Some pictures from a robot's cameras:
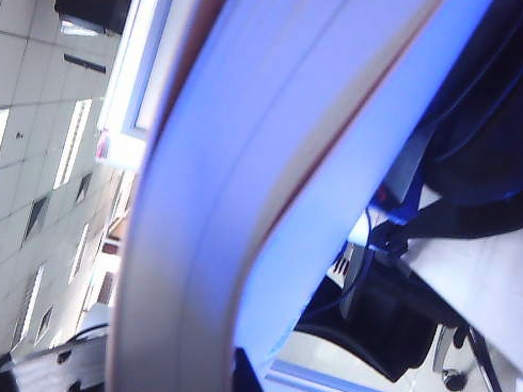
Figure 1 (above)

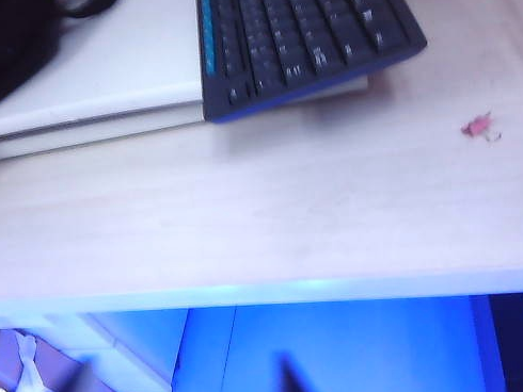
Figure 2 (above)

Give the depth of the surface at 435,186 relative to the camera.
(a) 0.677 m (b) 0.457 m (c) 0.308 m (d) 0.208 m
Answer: c
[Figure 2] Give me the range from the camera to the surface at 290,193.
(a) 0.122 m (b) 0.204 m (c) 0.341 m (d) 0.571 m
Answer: c
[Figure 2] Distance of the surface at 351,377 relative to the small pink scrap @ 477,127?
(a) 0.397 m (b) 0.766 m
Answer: b
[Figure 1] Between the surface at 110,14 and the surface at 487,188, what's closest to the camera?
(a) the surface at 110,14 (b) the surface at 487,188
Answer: b
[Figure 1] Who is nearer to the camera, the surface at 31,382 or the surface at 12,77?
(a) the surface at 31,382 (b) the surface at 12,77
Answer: a
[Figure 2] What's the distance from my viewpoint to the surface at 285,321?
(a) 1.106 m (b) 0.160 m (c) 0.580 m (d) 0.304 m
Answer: a
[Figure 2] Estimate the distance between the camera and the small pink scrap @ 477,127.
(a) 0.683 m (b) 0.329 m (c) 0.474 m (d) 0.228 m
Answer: b
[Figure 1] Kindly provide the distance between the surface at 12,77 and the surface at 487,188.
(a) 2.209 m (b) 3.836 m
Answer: b
